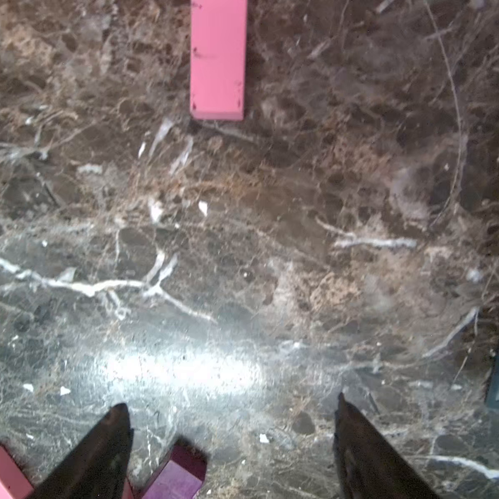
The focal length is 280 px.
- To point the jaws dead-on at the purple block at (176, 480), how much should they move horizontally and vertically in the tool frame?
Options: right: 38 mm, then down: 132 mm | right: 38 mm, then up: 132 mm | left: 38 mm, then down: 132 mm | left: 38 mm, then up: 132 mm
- left: 38 mm, then down: 132 mm
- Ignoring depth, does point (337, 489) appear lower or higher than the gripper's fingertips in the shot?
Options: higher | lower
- lower
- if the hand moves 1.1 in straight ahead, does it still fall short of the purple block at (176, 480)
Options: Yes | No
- Yes
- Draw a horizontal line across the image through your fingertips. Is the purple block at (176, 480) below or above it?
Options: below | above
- below
